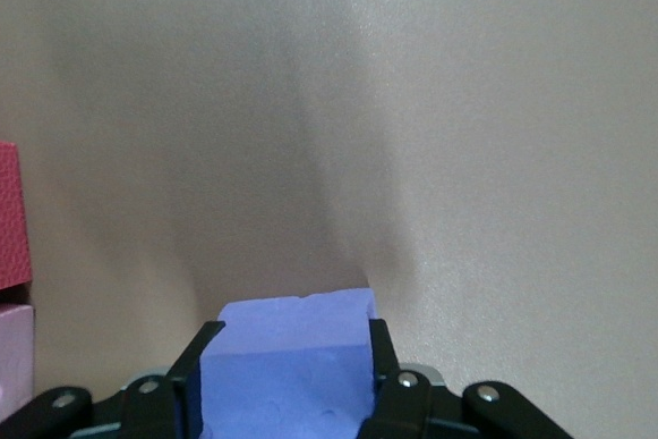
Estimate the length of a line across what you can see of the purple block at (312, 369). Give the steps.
Real size ≈ 4.8 cm
Opposite edges: (202, 369), (373, 369)
Size in the image = 373 - 202 = 171 px
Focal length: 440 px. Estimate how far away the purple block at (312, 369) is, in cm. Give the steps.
Depth = focal length * real size / size in the image = 440 * 4.8 / 171 = 12.4 cm
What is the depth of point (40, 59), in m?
0.189
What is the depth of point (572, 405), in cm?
17.6
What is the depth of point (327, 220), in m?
0.182
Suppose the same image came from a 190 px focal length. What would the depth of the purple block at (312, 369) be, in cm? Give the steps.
Depth = focal length * real size / size in the image = 190 * 4.8 / 171 = 5.3 cm
